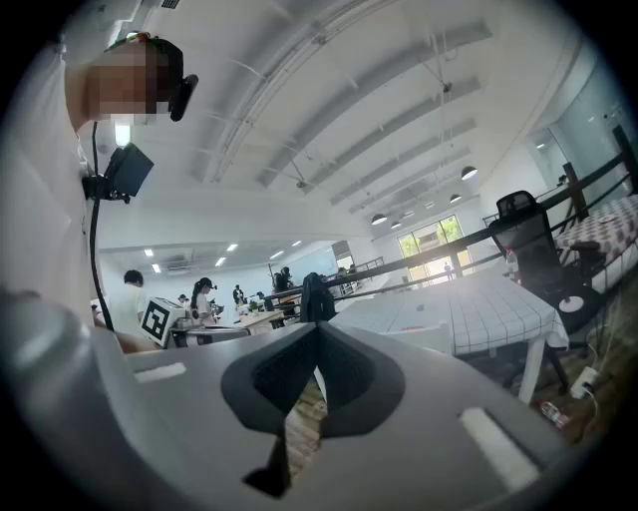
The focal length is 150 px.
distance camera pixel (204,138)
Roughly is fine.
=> 181 cm
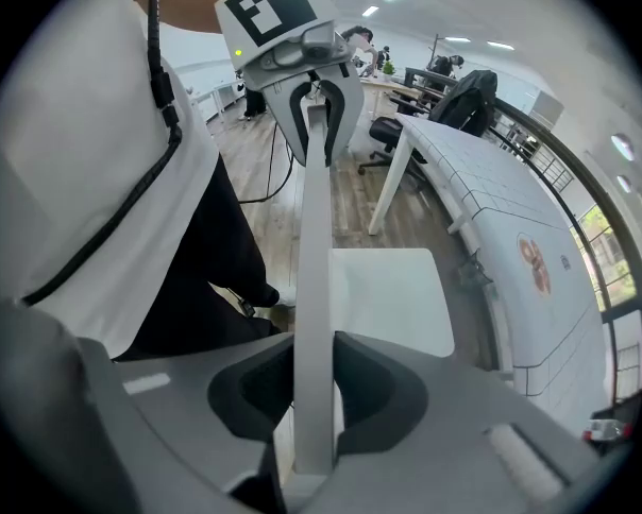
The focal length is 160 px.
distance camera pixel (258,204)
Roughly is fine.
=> 127 cm
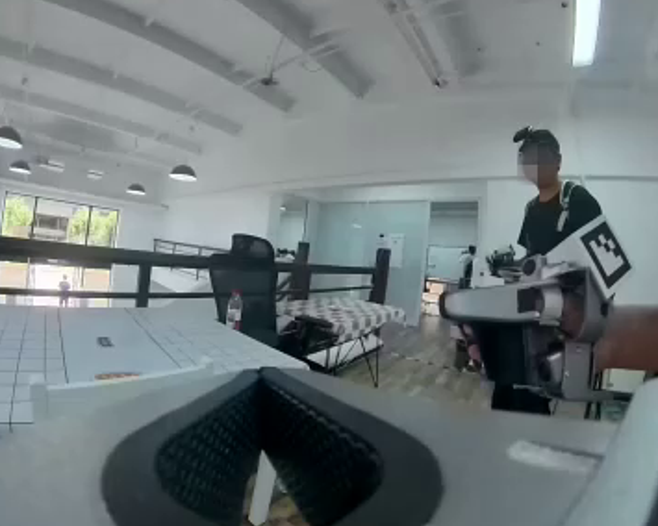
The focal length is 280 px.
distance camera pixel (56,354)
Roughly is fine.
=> 50 cm
